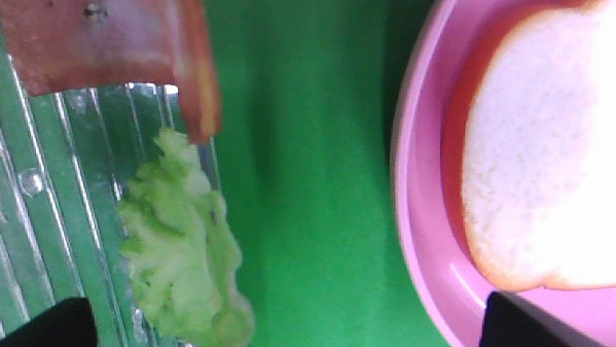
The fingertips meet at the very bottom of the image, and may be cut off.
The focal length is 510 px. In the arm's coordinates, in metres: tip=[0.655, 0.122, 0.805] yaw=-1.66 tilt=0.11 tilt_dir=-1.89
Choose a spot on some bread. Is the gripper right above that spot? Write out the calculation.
Bread: pixel (531, 147)
Spot straight below the gripper: (263, 209)
Gap right in the picture ≈ 0.081 m
Gap up in the picture ≈ 0.031 m
Picture right, in the arm's axes = (cos(yaw), sin(yaw)) = (cos(-1.66), sin(-1.66)) = (-0.089, -0.996)
Picture up, in the arm's axes = (-sin(yaw), cos(yaw)) = (0.996, -0.089)
Move = gap right * picture right + gap up * picture up = 0.081 * (-0.089, -0.996) + 0.031 * (0.996, -0.089) = (0.024, -0.083) m
Goal = tip + move = (0.655, 0.122) + (0.024, -0.083) = (0.679, 0.039) m
Length of the move = sqrt(0.024^2 + (-0.083)^2) = 0.086 m
Lined up (within 0.02 m)? 0.086 >= 0.02, so no
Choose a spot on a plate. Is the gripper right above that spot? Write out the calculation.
Plate: pixel (453, 291)
Spot straight below the gripper: (263, 209)
Gap right in the picture ≈ 0.068 m
Gap up in the picture ≈ -0.025 m
Picture right, in the arm's axes = (cos(yaw), sin(yaw)) = (cos(-1.66), sin(-1.66)) = (-0.089, -0.996)
Picture up, in the arm's axes = (-sin(yaw), cos(yaw)) = (0.996, -0.089)
Move = gap right * picture right + gap up * picture up = 0.068 * (-0.089, -0.996) + (-0.025) * (0.996, -0.089) = (-0.031, -0.066) m
Goal = tip + move = (0.655, 0.122) + (-0.031, -0.066) = (0.624, 0.056) m
Length of the move = sqrt((-0.031)^2 + (-0.066)^2) = 0.073 m
Lined up (within 0.02 m)? 0.073 >= 0.02, so no
